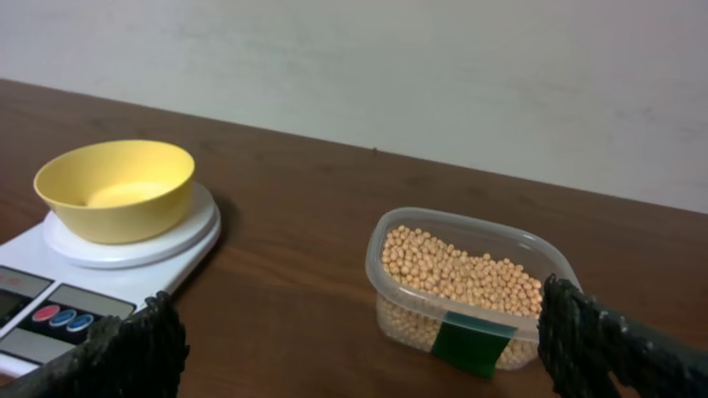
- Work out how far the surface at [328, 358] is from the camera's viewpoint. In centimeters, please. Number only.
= 27.2
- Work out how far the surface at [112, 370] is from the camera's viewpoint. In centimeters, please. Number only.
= 6.8
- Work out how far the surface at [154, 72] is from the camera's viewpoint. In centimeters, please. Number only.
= 62.6
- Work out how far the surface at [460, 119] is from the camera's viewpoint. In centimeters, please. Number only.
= 55.8
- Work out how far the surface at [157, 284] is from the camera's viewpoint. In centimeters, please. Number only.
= 28.4
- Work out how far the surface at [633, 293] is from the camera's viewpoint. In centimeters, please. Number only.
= 37.7
